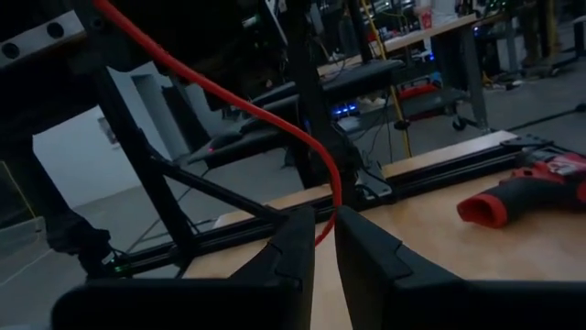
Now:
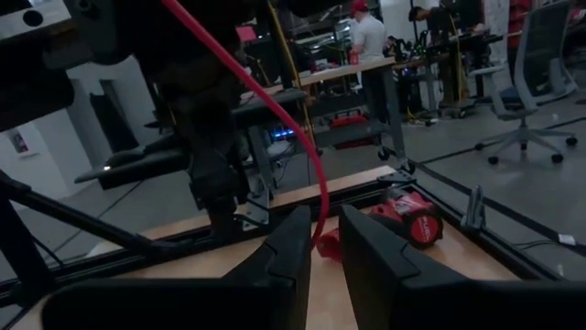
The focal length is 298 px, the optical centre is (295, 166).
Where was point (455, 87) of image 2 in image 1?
[544, 41]
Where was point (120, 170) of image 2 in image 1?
[224, 150]
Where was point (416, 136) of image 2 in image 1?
[497, 101]
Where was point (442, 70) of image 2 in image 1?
[525, 23]
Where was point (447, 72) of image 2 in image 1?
[532, 25]
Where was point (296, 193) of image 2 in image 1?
[405, 163]
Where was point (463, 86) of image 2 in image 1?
[555, 39]
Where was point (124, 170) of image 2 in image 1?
[227, 151]
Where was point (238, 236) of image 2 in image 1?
[363, 205]
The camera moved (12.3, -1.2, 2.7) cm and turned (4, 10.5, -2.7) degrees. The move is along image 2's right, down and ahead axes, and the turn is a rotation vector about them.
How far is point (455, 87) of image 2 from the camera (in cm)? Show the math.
Same point in image 1: (544, 41)
Lens distortion: small
Without the rotation = (544, 41) rotated by (-4, -10.5, 2.7) degrees = (463, 87)
Shift in x = 463 − 455 = 8 px, too small to triangulate
Depth by eye ≈ 370.7 cm
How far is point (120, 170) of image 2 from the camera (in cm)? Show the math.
Same point in image 1: (224, 150)
Lens distortion: small
Without the rotation = (224, 150) rotated by (-4, -10.5, 2.7) degrees = (164, 166)
Shift in x = 164 − 120 = 44 px
Pixels from centre = 164 − 295 = -131 px
Depth = (focal length × move right − pixels from centre × move ahead) / shift = (298 × 12.3 − (-131) × 2.7) / 44 = (3665.4 − (-353.7)) / 44 = 4019.1 / 44 = 91.3 cm
